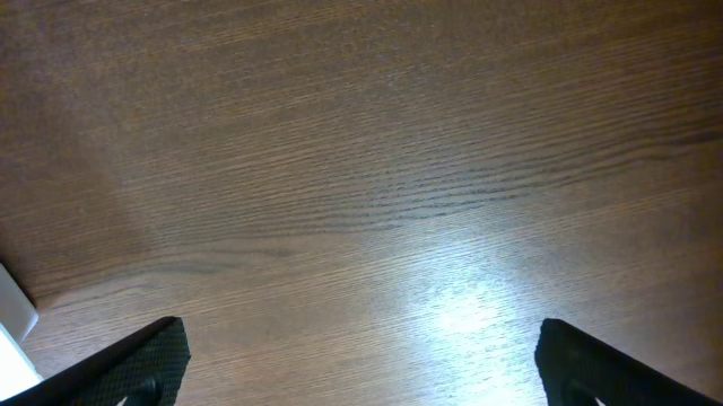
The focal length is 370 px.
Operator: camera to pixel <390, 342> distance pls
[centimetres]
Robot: 27.2 cm
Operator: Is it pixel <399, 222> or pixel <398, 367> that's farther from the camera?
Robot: Pixel <398, 367>
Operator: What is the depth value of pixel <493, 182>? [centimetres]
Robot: 23.8 cm
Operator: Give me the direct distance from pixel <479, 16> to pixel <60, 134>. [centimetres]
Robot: 25.0 cm
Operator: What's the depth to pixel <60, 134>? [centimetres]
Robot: 21.0 cm
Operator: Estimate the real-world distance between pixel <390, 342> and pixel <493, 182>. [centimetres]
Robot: 13.8 cm
